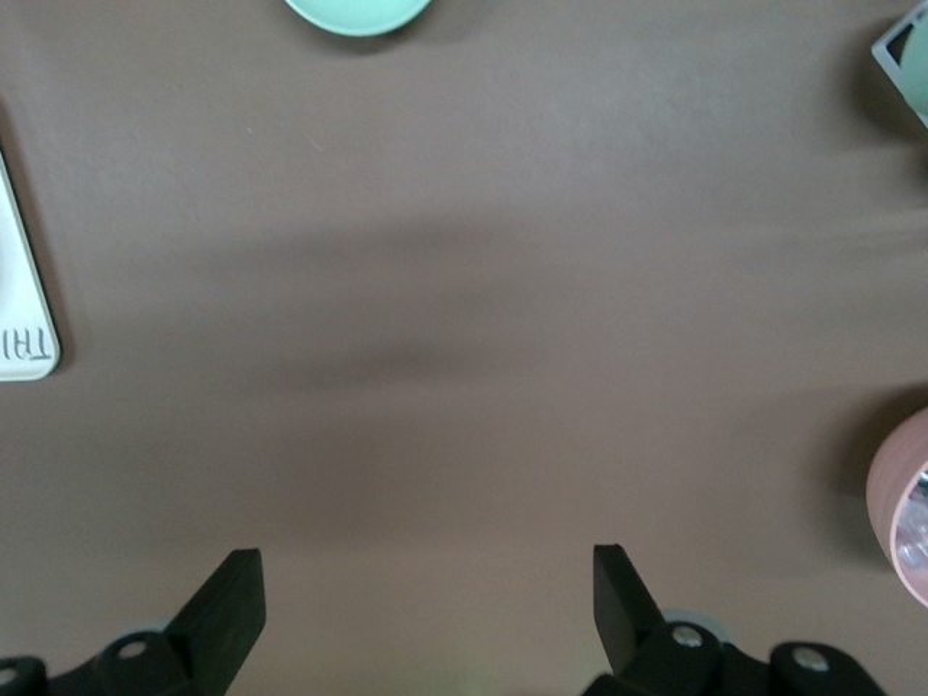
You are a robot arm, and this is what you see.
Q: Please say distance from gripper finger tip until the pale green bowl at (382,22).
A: Roughly 38.0 cm.
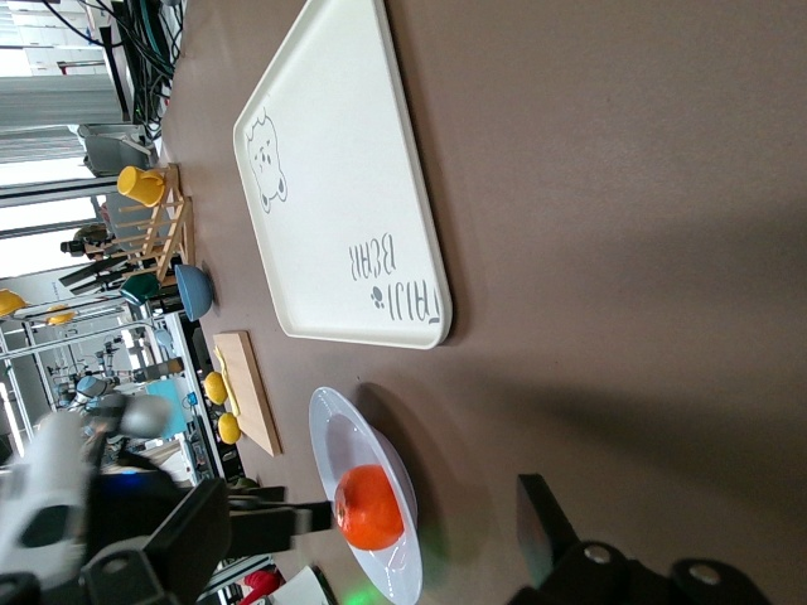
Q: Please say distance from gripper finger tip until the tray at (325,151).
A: Roughly 32.3 cm.
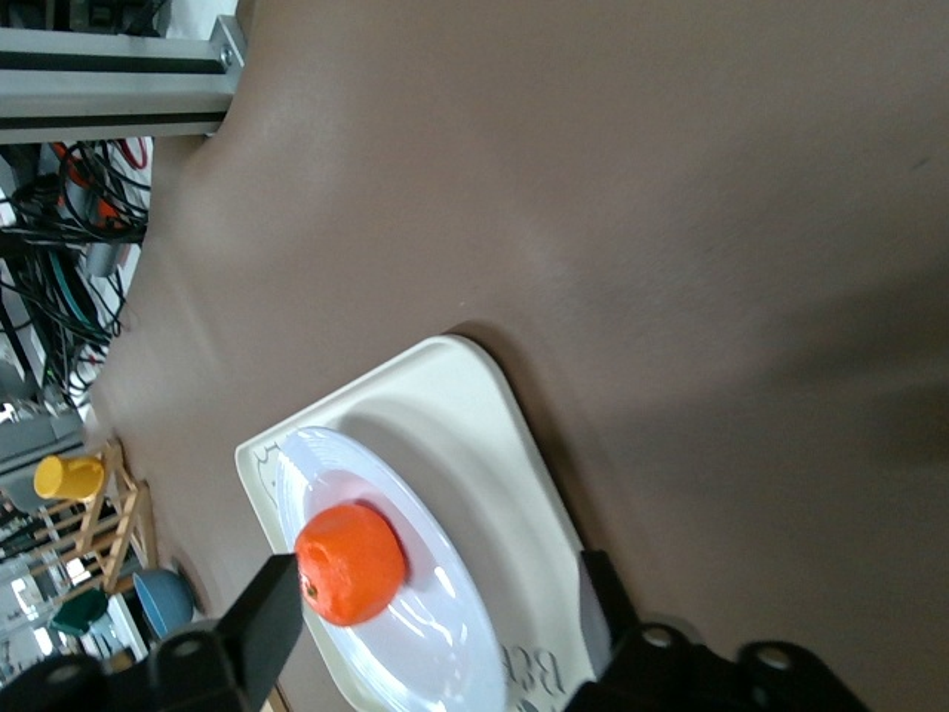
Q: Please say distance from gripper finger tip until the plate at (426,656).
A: Roughly 30.0 cm.
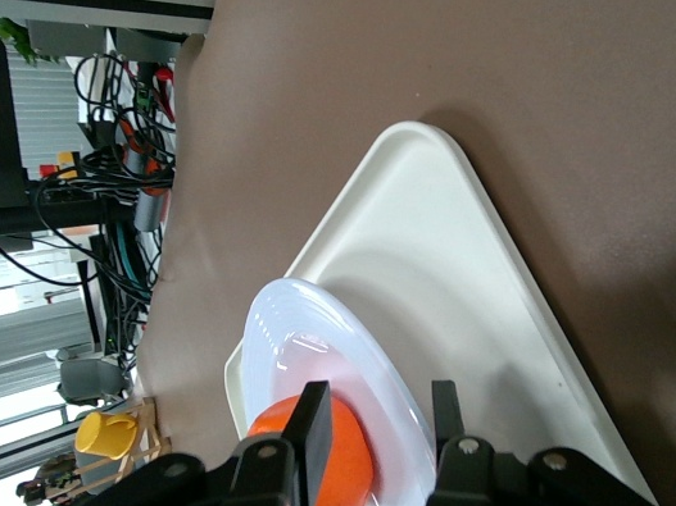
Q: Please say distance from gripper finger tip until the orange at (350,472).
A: Roughly 8.2 cm.
